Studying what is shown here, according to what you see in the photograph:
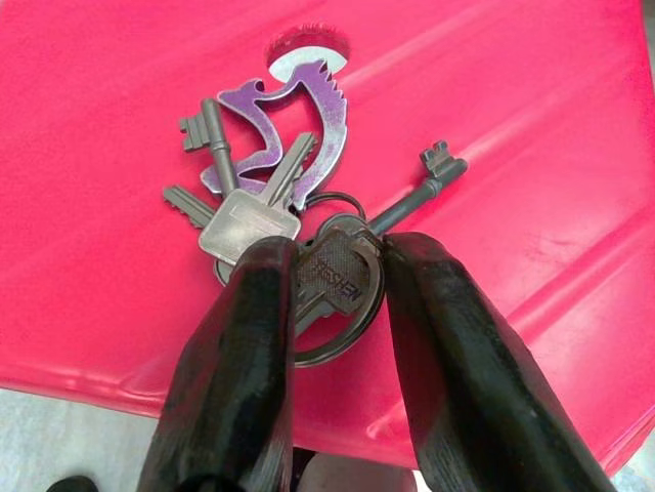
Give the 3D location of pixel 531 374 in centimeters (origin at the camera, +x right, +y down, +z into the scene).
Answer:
(2.9, 1.9, 5.8)

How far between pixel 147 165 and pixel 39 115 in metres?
0.047

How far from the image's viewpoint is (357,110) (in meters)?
0.140

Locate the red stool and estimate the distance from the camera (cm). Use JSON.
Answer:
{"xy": [113, 133], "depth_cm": 14.1}

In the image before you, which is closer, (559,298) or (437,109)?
(559,298)

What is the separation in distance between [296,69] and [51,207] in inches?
3.60

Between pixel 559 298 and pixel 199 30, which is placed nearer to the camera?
pixel 559 298

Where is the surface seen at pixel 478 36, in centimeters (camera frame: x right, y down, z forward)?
(5.5, -7.5, 15.0)

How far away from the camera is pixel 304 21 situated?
155mm

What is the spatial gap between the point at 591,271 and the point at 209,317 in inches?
4.32

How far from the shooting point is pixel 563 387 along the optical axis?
0.109 m

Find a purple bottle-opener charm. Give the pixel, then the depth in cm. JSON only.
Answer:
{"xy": [296, 108], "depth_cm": 14.1}

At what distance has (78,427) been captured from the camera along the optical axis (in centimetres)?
50.6

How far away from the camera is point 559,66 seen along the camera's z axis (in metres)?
0.146

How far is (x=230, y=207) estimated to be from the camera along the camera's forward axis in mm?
114

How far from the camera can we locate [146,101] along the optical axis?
5.71 inches

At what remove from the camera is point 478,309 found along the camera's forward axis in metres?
0.063

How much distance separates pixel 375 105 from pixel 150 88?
0.080 m

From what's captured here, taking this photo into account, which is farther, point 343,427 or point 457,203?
point 457,203
